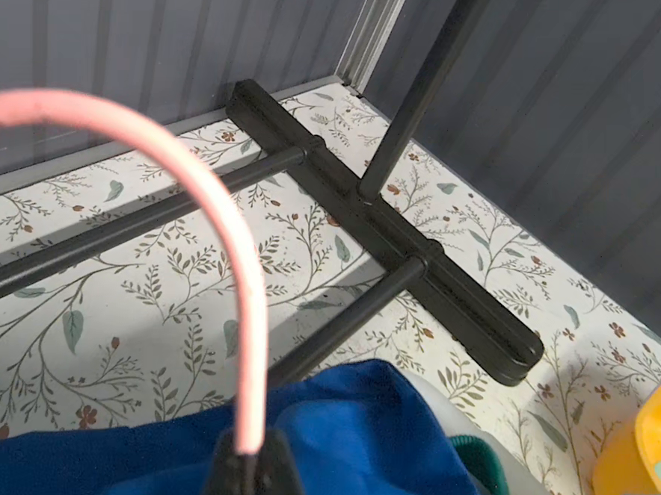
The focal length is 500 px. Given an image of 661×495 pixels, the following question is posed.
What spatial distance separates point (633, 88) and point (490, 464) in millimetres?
481

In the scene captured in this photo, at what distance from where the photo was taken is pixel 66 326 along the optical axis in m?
0.341

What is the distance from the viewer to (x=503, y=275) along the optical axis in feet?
1.883

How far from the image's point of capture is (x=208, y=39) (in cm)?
50.2

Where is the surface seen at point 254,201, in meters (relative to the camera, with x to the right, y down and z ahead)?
(-0.077, -0.044, 0.495)

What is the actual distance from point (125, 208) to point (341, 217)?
0.213m

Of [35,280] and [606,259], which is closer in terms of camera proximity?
[35,280]

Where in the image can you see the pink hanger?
(26, 112)

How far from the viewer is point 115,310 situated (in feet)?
1.195

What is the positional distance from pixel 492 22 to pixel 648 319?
14.78 inches

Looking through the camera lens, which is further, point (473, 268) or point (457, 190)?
point (457, 190)

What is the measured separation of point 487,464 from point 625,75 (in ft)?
1.589

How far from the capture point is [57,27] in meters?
0.359

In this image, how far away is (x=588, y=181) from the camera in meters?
0.649

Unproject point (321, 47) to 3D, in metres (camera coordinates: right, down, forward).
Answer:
(-0.013, -0.265, 0.686)

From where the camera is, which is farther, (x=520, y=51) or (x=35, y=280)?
(x=520, y=51)

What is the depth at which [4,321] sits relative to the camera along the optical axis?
1.067ft

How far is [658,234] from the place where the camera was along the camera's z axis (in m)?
0.630
